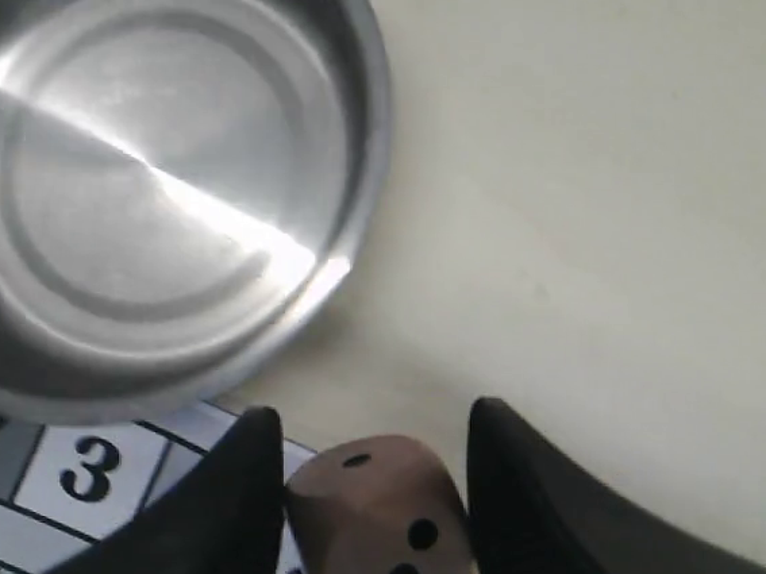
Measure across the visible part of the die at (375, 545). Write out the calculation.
Physical span: about 2.8 cm
Edges: (305, 567), (466, 518)
Span in the image = sqrt((466 - 305)^2 + (567 - 518)^2) = 168 px
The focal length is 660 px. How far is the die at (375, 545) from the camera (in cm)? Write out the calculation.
Distance = focal length * physical span / span in the image = 660 * 2.8 / 168 = 11.0 cm
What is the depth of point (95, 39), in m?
0.243
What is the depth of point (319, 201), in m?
0.229
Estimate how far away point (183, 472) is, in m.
0.235
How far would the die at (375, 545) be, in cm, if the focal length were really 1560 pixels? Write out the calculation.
Distance = focal length * physical span / span in the image = 1560 * 2.8 / 168 = 26.0 cm
